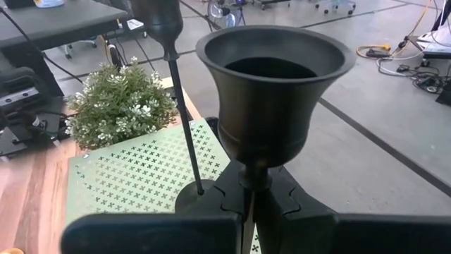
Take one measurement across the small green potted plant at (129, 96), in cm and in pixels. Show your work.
Physical size ≈ 15.0 cm
Edge pixels: (74, 114), (162, 87)
Apparent size = √((162 − 74)² + (114 − 87)²) = 92 px
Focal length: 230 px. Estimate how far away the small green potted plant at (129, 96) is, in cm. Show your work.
Depth = focal length × physical size / apparent size = 230 × 15.0 / 92 = 37.5 cm
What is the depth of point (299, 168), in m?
1.519
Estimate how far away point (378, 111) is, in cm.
192.2
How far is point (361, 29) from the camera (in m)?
3.258
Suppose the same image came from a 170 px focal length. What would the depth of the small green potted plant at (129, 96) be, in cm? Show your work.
Depth = focal length × physical size / apparent size = 170 × 15.0 / 92 = 27.7 cm
